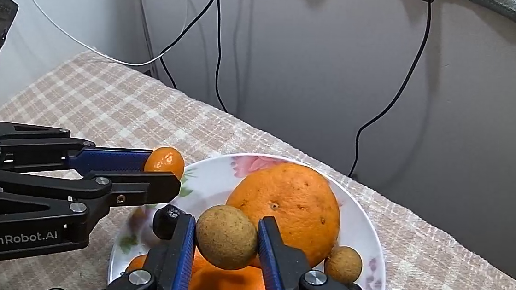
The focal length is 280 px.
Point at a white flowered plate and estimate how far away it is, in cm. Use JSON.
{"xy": [207, 182], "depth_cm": 21.4}
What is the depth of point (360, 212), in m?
0.177
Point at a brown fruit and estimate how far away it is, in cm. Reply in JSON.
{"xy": [225, 232], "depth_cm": 10.9}
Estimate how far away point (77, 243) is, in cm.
10.0
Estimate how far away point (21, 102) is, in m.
0.358
